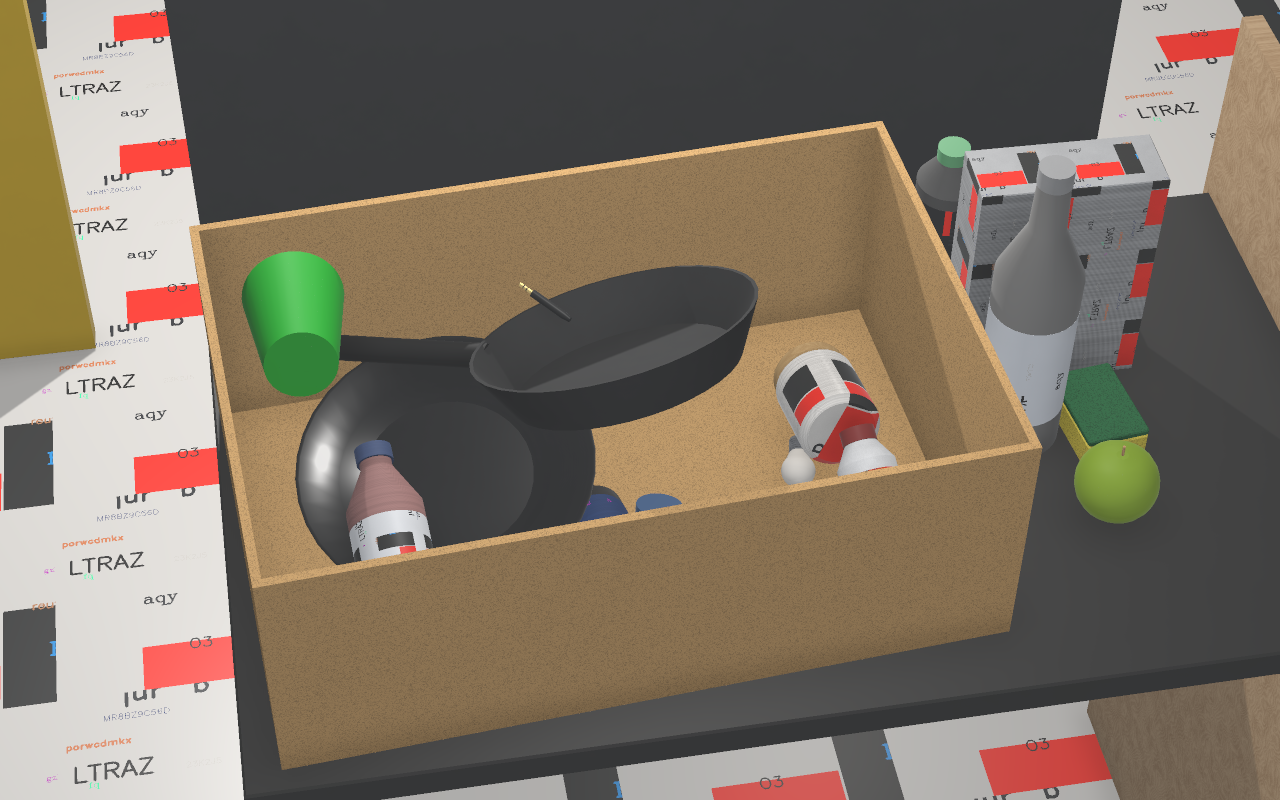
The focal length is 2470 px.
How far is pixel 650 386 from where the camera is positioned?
6.183ft

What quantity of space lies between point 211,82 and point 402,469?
661 millimetres

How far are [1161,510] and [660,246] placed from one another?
0.49m

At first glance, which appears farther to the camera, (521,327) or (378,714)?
(521,327)

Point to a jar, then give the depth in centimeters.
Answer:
(822, 398), 208.7 centimeters

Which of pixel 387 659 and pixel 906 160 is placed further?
pixel 906 160

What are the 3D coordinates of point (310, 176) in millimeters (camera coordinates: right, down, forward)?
(-351, -238, 2635)

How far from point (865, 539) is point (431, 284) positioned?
0.48 m

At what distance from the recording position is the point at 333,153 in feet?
8.59

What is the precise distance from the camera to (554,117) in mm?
2636

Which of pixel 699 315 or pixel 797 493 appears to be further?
pixel 699 315

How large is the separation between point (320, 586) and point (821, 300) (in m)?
0.67

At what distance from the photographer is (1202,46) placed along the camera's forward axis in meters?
3.96

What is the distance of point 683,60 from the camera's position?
8.568 ft

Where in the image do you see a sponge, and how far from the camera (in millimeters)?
(1099, 410), 2161 millimeters

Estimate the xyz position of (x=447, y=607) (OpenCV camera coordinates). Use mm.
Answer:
(-143, 154, 1840)

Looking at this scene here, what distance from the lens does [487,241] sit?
6.972 ft

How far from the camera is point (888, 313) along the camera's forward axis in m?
2.20

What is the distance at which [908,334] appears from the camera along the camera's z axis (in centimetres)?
215.0
